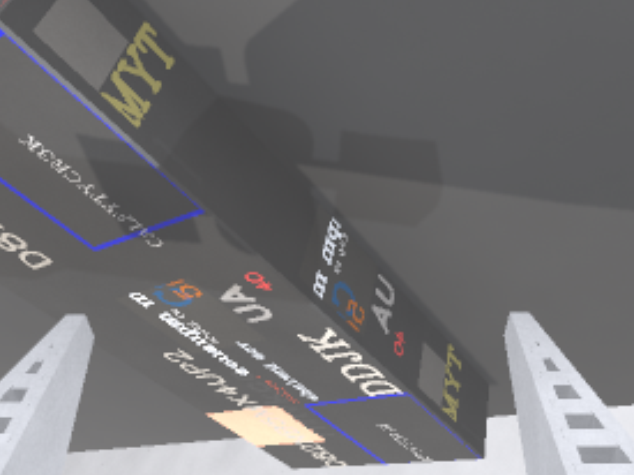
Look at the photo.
Question: Find out if the spot at pixel 21,268 is farther than 10 inches from the camera
A) No
B) Yes
Answer: A

Question: Find out if the box seen at 155,224 is farther than 4 inches from the camera
A) No
B) Yes
Answer: B

Question: Find out if the spot at pixel 236,132 is farther than 5 inches from the camera
A) No
B) Yes
Answer: B

Question: Find out if the spot at pixel 349,236 is farther than 5 inches from the camera
A) No
B) Yes
Answer: B

Question: Find out if the spot at pixel 330,79 is farther than 10 inches from the camera
A) Yes
B) No
Answer: B

